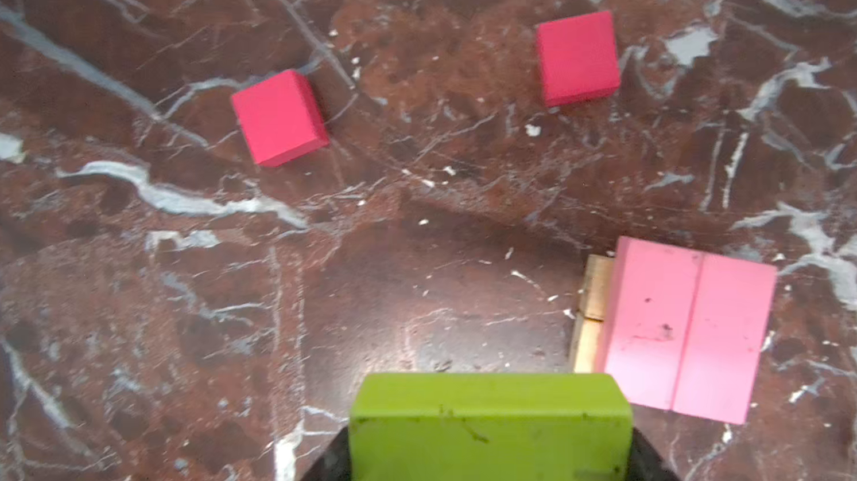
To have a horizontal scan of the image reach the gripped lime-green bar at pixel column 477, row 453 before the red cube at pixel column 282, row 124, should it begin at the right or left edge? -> Right.
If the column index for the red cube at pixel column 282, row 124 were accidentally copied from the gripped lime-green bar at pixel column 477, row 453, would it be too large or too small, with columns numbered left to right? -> Too large.
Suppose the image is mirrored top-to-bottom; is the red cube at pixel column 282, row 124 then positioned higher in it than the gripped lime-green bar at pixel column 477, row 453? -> No.
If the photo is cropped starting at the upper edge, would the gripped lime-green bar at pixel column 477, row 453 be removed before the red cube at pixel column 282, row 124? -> No.
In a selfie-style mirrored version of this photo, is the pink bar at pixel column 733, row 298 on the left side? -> Yes.
